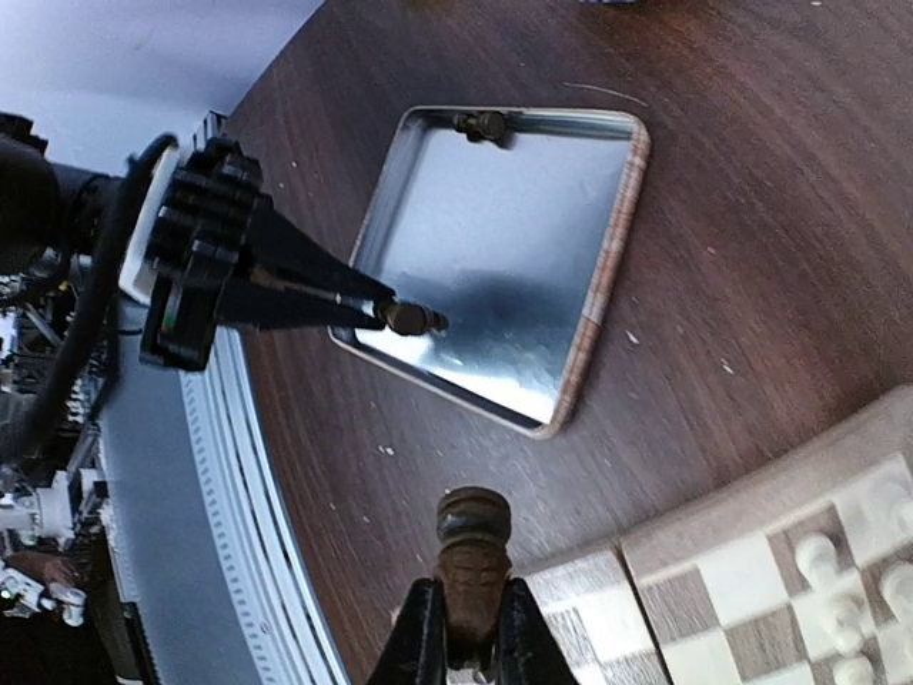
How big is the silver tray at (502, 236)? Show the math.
Physical size ≈ 17.3 cm
Opposite edges: (442, 393), (535, 108)
Size in the image = √((535 − 442)² + (393 − 108)²) = 300 px
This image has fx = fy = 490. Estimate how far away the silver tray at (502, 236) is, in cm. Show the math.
Distance from the camera = focal length × physical size ÷ size in the image = 490 × 17.3 ÷ 300 = 28.3 cm
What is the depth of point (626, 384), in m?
0.217
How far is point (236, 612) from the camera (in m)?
0.371
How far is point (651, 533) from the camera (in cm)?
17.8
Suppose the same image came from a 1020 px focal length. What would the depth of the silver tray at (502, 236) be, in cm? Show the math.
Distance from the camera = focal length × physical size ÷ size in the image = 1020 × 17.3 ÷ 300 = 58.8 cm
